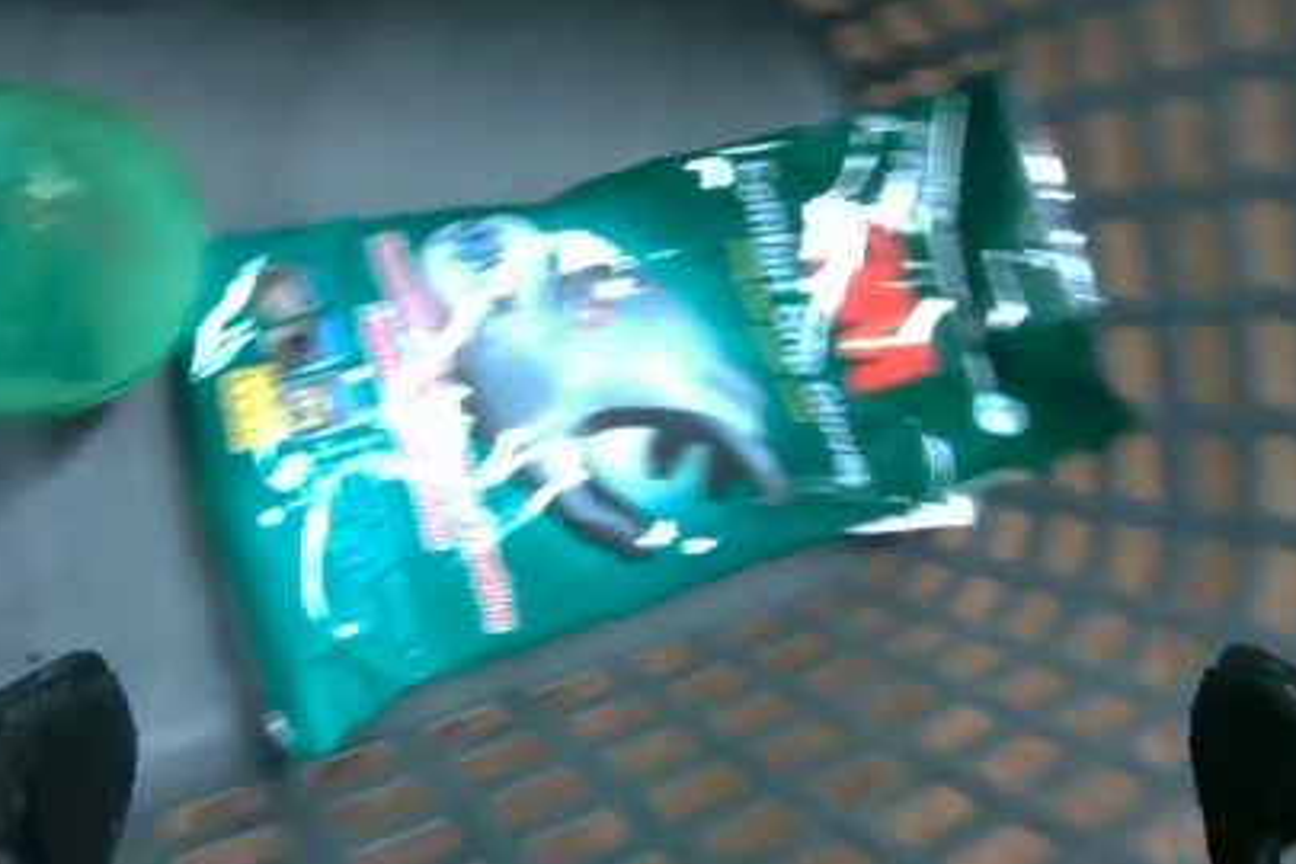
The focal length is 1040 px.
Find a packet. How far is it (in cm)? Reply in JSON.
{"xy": [635, 404], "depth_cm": 31.4}
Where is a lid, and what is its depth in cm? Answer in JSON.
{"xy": [1, 251], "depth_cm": 19.6}
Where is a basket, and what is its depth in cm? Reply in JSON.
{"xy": [1243, 180], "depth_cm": 30.1}
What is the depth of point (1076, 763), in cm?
26.9
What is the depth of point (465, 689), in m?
0.317
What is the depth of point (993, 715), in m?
0.294
